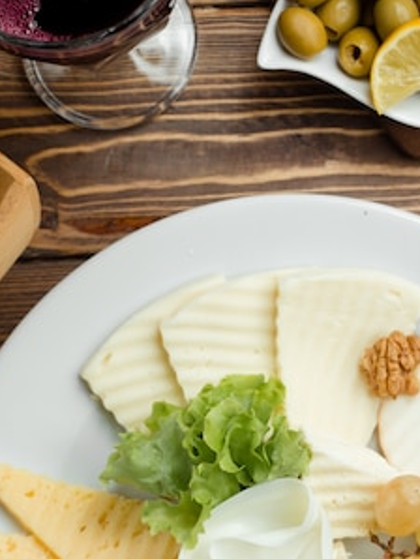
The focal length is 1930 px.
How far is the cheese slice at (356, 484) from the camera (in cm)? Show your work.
Endpoints: (343, 444), (343, 540)
Real span ~ 3.7 cm
Apparent span = 540 - 444 = 96 px
Distance from the camera = focal length * real span / apparent span = 1930 * 3.7 / 96 = 74.4 cm
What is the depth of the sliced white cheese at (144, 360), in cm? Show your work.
Endpoints: (87, 387), (222, 278)
Real span ~ 6.9 cm
Apparent span = sqrt((222 - 87)**2 + (387 - 278)**2) = 174 px
Distance from the camera = focal length * real span / apparent span = 1930 * 6.9 / 174 = 76.5 cm
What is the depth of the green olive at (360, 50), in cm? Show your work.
Endpoints: (357, 26), (357, 80)
Real span ~ 2.2 cm
Apparent span = 80 - 26 = 54 px
Distance from the camera = focal length * real span / apparent span = 1930 * 2.2 / 54 = 78.6 cm
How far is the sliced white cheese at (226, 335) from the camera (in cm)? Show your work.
Endpoints: (277, 275), (185, 398)
Real span ~ 6.0 cm
Apparent span = sqrt((277 - 185)**2 + (398 - 275)**2) = 154 px
Distance from the camera = focal length * real span / apparent span = 1930 * 6.0 / 154 = 75.2 cm
